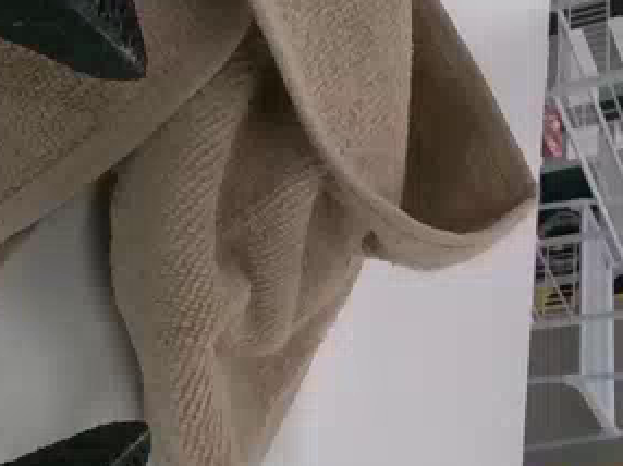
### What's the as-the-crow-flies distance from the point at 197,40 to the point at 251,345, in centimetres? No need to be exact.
10 centimetres

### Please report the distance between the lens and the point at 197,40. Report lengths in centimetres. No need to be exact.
24 centimetres

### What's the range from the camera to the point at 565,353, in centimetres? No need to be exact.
226 centimetres

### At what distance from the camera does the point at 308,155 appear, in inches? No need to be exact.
10 inches

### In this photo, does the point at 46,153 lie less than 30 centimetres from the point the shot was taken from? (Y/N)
Y

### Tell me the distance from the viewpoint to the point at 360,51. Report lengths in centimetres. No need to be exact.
24 centimetres

